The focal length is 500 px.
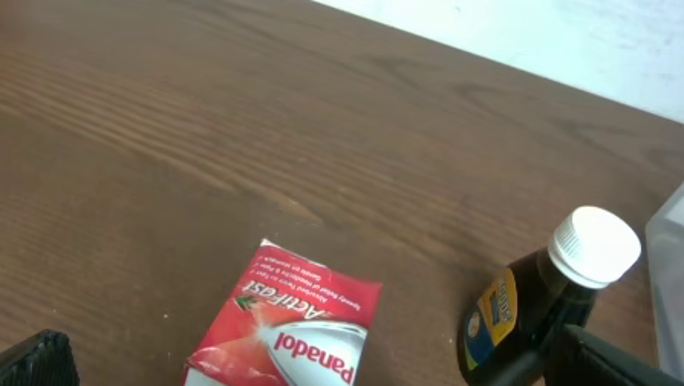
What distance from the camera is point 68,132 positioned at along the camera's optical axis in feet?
1.08

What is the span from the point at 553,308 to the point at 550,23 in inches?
17.07

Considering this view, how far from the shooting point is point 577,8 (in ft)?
1.80

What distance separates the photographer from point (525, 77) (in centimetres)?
59.0

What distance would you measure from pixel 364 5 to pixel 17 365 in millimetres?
578

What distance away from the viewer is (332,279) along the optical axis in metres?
0.26

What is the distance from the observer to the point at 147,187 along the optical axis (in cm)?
31.3

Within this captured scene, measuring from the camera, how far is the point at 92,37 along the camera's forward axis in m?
0.42

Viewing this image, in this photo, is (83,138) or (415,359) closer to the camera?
(415,359)

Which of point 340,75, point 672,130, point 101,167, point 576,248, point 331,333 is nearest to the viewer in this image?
point 576,248

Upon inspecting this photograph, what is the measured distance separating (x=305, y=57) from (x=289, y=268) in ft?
0.97

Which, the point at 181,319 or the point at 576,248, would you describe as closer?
the point at 576,248

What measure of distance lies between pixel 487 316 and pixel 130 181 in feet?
0.75

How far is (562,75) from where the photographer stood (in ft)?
1.96

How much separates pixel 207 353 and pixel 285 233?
115 mm

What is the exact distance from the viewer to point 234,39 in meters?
0.48

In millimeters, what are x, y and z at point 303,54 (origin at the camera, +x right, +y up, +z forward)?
(-39, 139, 493)

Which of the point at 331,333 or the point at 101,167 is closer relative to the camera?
the point at 331,333

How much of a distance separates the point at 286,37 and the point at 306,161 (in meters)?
0.20

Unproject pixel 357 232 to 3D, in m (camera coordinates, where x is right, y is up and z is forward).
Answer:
(0.009, -0.026, 0.336)

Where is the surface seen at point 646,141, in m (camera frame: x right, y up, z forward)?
(0.321, 0.055, 0.551)

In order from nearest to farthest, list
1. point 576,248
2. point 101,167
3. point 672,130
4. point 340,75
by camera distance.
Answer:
point 576,248
point 101,167
point 340,75
point 672,130

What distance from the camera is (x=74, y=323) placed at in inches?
9.31
